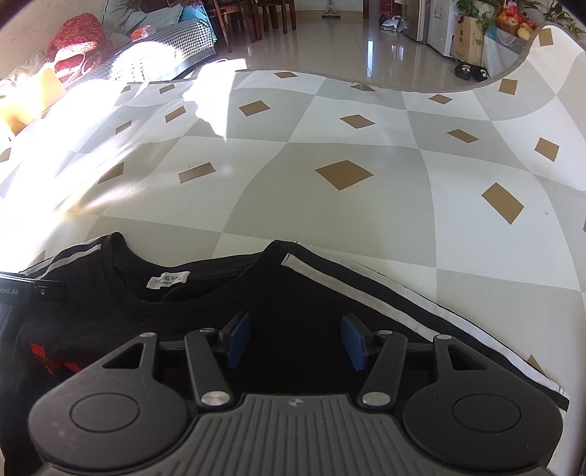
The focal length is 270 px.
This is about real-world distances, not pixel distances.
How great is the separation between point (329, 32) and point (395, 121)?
2784 millimetres

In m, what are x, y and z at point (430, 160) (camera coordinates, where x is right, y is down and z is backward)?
(0.150, -0.103, -0.264)

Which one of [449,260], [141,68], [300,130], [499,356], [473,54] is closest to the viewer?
[499,356]

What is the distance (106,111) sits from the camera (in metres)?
0.519

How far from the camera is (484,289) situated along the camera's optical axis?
0.168m

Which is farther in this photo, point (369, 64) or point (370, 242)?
point (369, 64)

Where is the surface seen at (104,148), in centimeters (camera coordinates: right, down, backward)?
(-38.9, -21.6, -42.6)

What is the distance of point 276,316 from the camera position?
160 mm

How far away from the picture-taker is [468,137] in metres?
0.334

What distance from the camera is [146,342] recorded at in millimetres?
78

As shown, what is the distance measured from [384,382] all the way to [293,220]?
169 mm

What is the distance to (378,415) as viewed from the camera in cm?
4.9

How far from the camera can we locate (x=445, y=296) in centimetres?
17.0

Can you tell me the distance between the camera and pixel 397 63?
1.466 meters

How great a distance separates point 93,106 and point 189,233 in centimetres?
68.2

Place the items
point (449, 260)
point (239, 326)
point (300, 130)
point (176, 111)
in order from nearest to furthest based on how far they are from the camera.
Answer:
1. point (239, 326)
2. point (449, 260)
3. point (300, 130)
4. point (176, 111)

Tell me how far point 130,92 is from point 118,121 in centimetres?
17.0

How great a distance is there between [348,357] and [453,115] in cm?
47.5

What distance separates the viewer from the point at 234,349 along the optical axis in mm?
98

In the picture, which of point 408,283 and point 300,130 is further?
point 300,130

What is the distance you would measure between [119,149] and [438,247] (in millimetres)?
522

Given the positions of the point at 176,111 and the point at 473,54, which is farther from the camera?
the point at 473,54

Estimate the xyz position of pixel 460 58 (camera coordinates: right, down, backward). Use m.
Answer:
(1.144, -1.352, -1.253)
